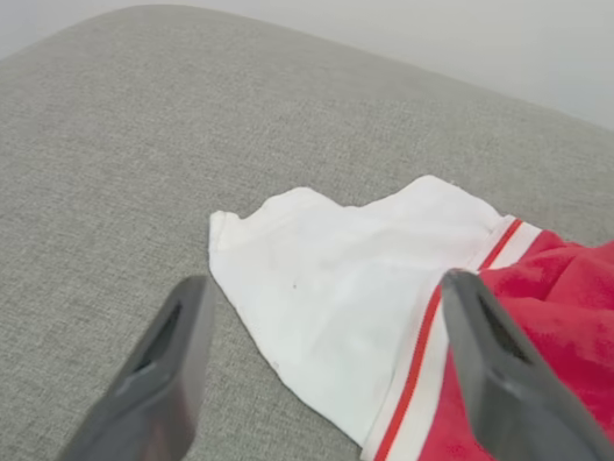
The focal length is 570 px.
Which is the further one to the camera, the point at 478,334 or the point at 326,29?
the point at 326,29

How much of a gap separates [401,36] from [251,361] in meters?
0.461

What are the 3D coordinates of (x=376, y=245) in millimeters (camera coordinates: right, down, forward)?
(30, 6, 249)

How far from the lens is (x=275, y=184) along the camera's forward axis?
0.293 metres

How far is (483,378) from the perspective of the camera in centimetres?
8.1

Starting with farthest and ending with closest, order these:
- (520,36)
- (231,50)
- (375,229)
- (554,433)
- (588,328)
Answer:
(520,36), (231,50), (375,229), (588,328), (554,433)

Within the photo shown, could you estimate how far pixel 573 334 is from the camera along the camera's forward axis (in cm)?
19.1

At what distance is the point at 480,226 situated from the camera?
0.274 metres

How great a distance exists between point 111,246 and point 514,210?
203 millimetres

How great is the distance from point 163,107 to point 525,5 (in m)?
0.380

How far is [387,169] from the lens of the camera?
1.042ft

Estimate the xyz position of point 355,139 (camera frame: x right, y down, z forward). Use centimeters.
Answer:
(2.9, -5.4, 33.7)

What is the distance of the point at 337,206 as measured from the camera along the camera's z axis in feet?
0.879

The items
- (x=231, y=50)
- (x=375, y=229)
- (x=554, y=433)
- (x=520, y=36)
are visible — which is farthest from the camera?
(x=520, y=36)

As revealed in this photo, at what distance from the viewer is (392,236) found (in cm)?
25.3

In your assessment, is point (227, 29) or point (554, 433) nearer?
point (554, 433)

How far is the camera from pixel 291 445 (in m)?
0.197

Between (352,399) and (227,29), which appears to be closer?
(352,399)

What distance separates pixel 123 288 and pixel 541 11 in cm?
48.3

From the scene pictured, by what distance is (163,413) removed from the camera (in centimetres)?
8.0

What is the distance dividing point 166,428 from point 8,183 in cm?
23.2

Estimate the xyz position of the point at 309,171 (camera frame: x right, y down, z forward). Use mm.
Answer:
(2, -31, 305)

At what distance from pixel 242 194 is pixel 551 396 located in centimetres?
22.2
